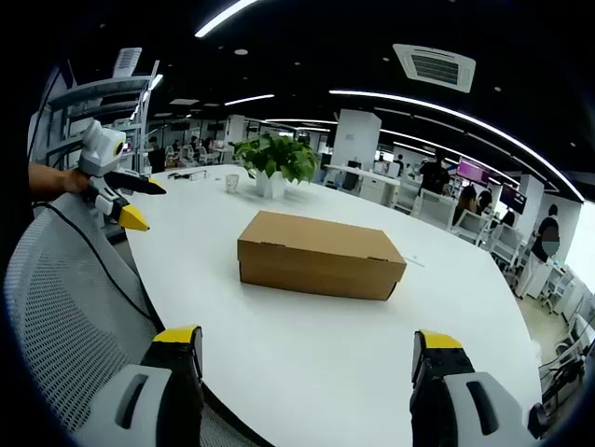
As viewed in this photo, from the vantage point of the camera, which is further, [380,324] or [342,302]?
[342,302]

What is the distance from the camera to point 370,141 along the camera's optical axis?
5.214 metres

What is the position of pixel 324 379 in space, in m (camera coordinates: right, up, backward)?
(0.031, -0.192, -0.188)

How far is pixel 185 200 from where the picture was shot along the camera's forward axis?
0.743 m

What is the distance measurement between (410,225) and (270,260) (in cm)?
79.8

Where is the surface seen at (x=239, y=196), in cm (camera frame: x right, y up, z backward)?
(-26.3, 12.4, -86.3)

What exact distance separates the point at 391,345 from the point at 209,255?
1.319 ft

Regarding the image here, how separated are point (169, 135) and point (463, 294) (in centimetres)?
728.0

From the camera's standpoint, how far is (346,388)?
174 mm

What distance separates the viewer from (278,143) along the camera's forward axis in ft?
2.503

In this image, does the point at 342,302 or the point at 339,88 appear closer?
the point at 342,302

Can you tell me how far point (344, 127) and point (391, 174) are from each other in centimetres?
195.5

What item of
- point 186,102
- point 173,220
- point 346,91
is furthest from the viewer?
point 186,102

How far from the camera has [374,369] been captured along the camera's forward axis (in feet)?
0.659

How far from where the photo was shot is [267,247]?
31.2 centimetres

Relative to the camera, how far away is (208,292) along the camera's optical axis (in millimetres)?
305

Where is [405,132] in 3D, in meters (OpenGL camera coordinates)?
(3.422, 3.048, -5.230)

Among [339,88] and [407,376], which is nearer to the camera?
[407,376]

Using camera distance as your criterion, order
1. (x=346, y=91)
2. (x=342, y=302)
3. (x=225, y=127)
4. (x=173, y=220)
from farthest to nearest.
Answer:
(x=225, y=127)
(x=346, y=91)
(x=173, y=220)
(x=342, y=302)

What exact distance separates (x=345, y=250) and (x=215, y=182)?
0.991 metres

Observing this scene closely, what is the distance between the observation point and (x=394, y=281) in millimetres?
322

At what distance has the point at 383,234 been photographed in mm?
422

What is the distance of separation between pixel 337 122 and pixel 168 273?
6.227 m
